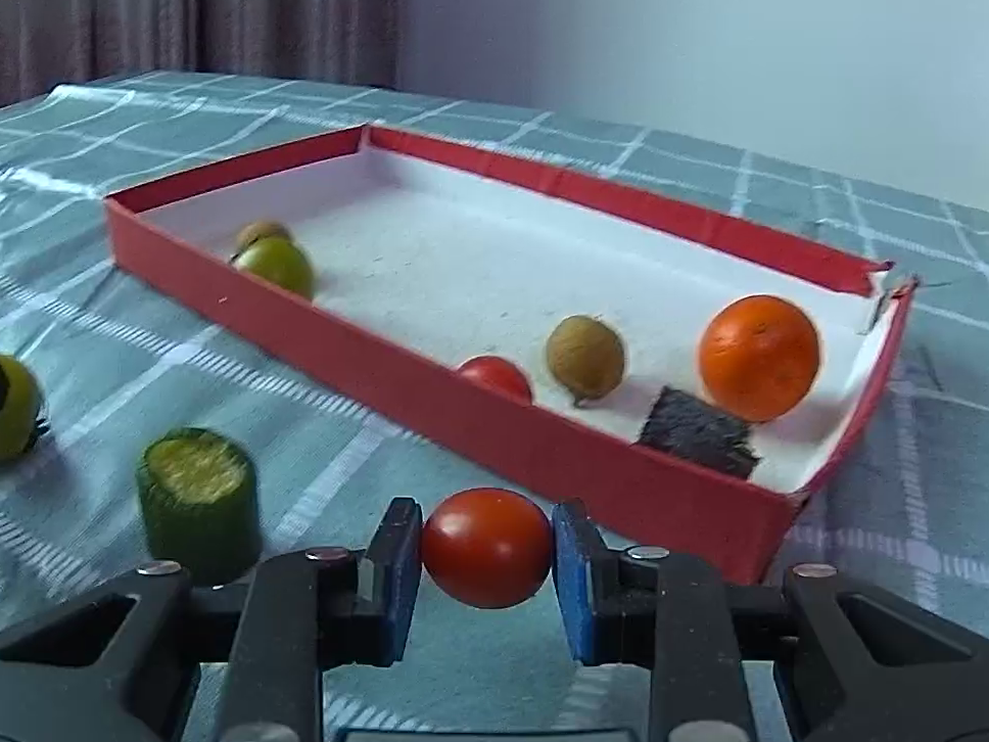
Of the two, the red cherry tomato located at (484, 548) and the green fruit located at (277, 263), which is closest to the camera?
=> The red cherry tomato
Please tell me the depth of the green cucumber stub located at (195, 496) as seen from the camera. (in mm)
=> ~176 mm
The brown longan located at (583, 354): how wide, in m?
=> ~0.030 m
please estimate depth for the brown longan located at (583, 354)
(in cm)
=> ~25.8 cm
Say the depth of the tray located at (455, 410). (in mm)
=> ~226 mm
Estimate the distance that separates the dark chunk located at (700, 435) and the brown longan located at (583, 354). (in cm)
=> ~6.7 cm
